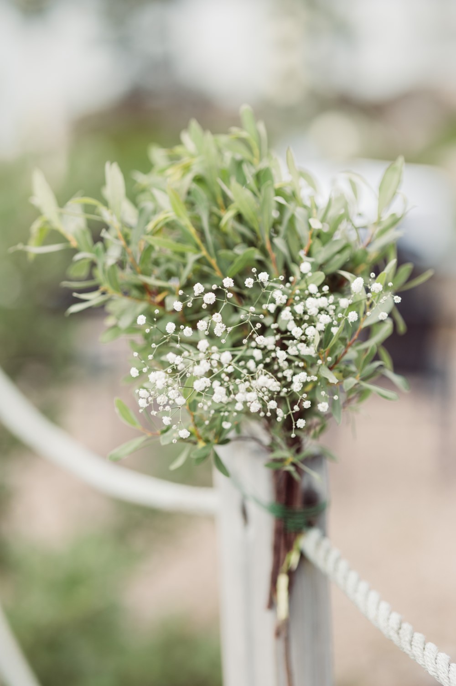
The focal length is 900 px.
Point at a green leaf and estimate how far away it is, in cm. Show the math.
Position in the image: (40, 248)
Edge pixels: (8, 249), (70, 247)
Size in the image = sqrt((70 - 8)**2 + (249 - 247)**2) = 62 px
True size ~ 5.1 cm
Distance = focal length * true size / size in the image = 900 * 5.1 / 62 = 74.0 cm
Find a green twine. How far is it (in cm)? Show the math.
Position in the image: (294, 515)
Edge pixels: (255, 501), (323, 511)
Size in the image = sqrt((323 - 255)**2 + (511 - 501)**2) = 69 px
True size ~ 5.8 cm
Distance = focal length * true size / size in the image = 900 * 5.8 / 69 = 75.7 cm
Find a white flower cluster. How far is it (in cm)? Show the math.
Position in the image: (260, 354)
Edge pixels: (138, 395), (397, 297)
Size in the image = sqrt((397 - 138)**2 + (395 - 297)**2) = 277 px
True size ~ 19.6 cm
Distance = focal length * true size / size in the image = 900 * 19.6 / 277 = 63.7 cm
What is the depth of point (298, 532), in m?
0.750
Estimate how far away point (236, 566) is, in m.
0.792
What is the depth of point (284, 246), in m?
0.668
